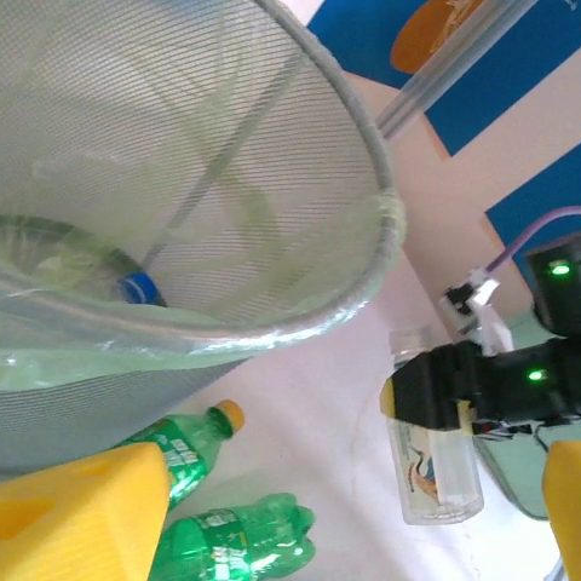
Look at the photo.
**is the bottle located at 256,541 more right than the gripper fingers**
No.

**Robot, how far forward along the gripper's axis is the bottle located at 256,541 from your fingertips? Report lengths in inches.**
Roughly 6.5 inches.

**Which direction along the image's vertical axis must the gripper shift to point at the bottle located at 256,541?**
Down.

